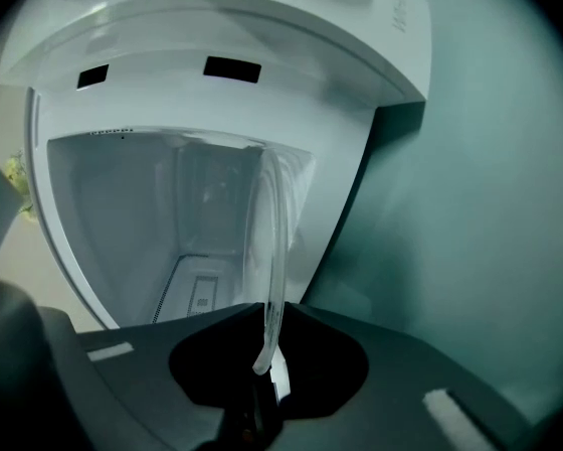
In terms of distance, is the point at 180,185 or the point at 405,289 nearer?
the point at 405,289

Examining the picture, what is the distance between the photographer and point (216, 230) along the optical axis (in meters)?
0.360

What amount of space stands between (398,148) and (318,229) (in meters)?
0.072

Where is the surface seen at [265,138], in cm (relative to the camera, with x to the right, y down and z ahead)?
(-0.8, -4.4, 7.0)

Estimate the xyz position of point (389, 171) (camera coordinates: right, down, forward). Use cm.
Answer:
(6.5, -3.2, 7.8)

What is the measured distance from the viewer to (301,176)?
0.289 ft

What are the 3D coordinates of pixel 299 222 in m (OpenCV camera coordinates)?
(0.012, -0.002, 0.098)

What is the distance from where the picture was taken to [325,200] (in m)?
0.096

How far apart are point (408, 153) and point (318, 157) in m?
0.052

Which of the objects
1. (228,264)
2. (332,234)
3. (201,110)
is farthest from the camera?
(228,264)

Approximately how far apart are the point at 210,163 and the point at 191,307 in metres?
0.302

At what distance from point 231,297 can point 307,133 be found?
33.4 cm

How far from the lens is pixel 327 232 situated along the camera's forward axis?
0.355ft

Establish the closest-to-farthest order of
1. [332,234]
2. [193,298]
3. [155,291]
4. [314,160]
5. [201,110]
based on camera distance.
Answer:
[201,110]
[314,160]
[332,234]
[155,291]
[193,298]

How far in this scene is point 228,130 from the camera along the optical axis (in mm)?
63

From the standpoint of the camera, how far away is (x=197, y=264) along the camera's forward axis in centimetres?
35.2

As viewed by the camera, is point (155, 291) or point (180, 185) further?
point (180, 185)

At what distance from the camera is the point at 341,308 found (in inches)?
4.53

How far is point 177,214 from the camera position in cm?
31.0

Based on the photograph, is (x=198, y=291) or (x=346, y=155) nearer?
(x=346, y=155)

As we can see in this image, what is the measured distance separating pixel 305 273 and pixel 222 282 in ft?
0.937

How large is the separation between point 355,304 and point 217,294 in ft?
1.005

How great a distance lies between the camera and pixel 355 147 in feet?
0.269
